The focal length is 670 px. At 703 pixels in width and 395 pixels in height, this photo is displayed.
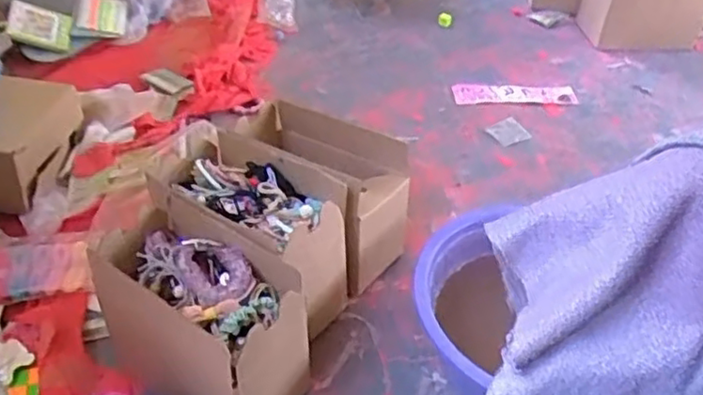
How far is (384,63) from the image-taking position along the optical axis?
1.361 meters

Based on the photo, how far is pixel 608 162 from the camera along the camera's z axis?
1.136m

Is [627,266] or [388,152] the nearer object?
[627,266]

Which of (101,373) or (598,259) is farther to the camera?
(101,373)

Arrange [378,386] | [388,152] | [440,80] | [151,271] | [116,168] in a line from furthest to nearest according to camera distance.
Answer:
[440,80]
[116,168]
[388,152]
[378,386]
[151,271]

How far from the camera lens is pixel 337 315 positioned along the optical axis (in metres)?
0.824

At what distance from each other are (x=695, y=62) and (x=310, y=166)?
3.381 ft

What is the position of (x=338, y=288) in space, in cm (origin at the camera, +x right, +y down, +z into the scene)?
(-1.5, 10.8, 79.7)

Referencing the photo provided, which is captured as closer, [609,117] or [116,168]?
[116,168]

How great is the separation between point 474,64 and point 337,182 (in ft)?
2.319

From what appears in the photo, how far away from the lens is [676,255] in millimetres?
287

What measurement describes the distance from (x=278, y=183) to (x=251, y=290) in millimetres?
155

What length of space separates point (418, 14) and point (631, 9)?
1.479 ft

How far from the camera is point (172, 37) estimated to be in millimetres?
1443

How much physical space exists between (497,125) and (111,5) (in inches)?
33.40

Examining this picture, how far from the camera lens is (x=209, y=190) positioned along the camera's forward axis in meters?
0.768

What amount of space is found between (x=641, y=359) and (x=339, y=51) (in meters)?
1.154

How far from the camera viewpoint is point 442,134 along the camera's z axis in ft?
3.763

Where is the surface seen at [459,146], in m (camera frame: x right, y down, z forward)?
(0.182, -0.087, 1.118)

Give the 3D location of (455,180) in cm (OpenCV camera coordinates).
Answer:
(16.4, -2.7, 104.0)

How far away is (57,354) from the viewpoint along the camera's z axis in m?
0.751

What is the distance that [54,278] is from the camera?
0.844 meters

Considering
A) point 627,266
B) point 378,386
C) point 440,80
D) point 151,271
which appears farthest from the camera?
point 440,80
